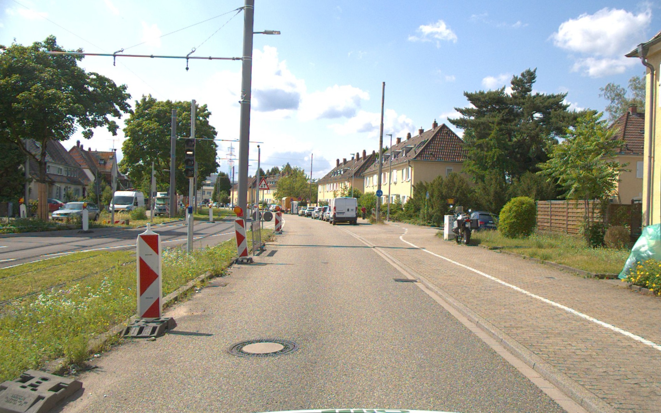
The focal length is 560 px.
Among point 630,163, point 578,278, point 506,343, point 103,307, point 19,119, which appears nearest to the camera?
point 506,343

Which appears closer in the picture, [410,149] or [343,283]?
[343,283]

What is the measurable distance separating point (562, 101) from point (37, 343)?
55729mm

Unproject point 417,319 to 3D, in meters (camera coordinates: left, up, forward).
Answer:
(-1.13, -1.54, 7.70)

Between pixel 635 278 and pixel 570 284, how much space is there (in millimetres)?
1171

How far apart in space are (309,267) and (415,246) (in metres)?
8.38

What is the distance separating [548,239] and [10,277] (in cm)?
1818

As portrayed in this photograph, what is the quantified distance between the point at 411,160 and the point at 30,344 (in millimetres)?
52909

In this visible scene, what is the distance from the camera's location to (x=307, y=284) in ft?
35.8

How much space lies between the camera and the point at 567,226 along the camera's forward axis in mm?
24413

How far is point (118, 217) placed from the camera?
134 ft

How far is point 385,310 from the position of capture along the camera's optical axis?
8.24m

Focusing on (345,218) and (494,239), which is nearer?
(494,239)

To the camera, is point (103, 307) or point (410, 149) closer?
point (103, 307)

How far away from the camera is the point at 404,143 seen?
2948 inches

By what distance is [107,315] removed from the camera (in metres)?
7.46

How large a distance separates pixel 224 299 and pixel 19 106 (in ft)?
79.6

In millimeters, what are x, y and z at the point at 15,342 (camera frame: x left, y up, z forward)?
(3425, -1426, 5947)

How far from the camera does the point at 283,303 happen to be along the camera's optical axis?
8.87m

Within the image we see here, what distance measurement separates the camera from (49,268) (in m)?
14.2

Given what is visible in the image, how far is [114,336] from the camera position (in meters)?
6.49

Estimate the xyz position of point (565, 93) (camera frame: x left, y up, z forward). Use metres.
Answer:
(-22.48, 10.22, 54.36)

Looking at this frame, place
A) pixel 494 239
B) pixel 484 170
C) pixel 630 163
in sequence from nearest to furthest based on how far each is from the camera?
pixel 630 163, pixel 494 239, pixel 484 170
